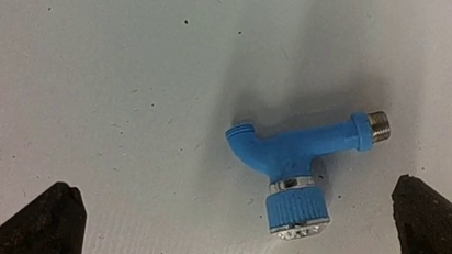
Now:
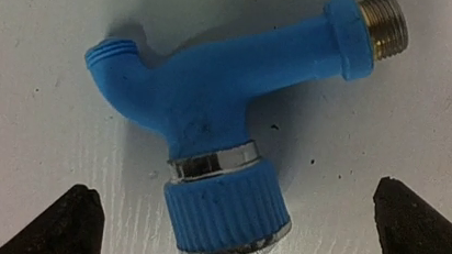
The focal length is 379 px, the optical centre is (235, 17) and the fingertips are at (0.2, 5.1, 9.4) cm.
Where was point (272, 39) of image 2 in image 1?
[326, 128]
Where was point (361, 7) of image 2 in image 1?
[368, 116]
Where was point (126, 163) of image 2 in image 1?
[234, 194]
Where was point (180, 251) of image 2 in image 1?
[275, 227]
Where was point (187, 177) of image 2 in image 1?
[285, 188]
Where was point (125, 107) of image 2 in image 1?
[247, 158]
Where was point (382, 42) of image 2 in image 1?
[377, 133]
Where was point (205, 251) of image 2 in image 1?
[290, 223]
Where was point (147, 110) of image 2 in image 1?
[261, 159]
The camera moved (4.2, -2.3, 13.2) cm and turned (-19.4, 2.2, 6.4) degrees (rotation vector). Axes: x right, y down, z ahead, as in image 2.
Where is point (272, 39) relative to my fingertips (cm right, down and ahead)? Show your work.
Same point in image 1: (326, 128)
Lens distortion: too large to triangulate
Depth by eye ≈ 11.8 cm
Right of the camera = (x − centre x) × depth ÷ focal length = (272 − 235) × 11.8 ÷ 379 = 1.2 cm
Down from the camera = (y − centre y) × depth ÷ focal length = (39 − 17) × 11.8 ÷ 379 = 0.7 cm
From the fingertips = (right, down, depth) − fingertips = (1.2, 0.7, 11.8) − (0.2, 5.1, 9.4) = (1.0, -4.4, 2.4) cm
If I closed now, would that point be between the fingertips? no
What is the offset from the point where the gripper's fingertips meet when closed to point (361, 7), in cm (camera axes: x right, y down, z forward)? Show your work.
Same point in image 1: (368, 116)
Lens distortion: too large to triangulate
Depth by eye ≈ 11.5 cm
Right of the camera ≈ 4.0 cm
Down from the camera ≈ -0.3 cm
From the fingertips = (right, down, depth) − fingertips = (4.0, -0.3, 11.5) − (0.2, 5.1, 9.4) = (3.8, -5.4, 2.1) cm
If I closed now, would that point be between the fingertips? no
